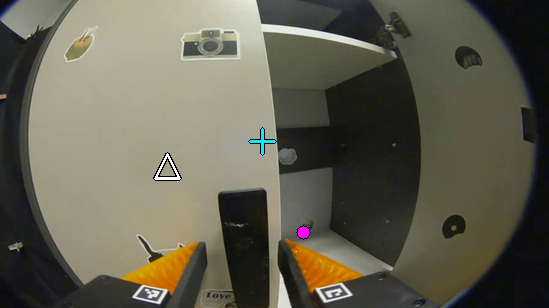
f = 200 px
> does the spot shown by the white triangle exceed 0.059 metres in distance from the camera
yes
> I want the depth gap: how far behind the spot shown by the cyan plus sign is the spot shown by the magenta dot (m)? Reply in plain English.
Along the optical axis, the spot shown by the magenta dot is offset behind the spot shown by the cyan plus sign by 0.380 metres.
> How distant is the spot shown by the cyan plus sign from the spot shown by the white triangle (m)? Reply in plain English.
A straight line from the spot shown by the white triangle to the spot shown by the cyan plus sign would be 0.079 metres long.
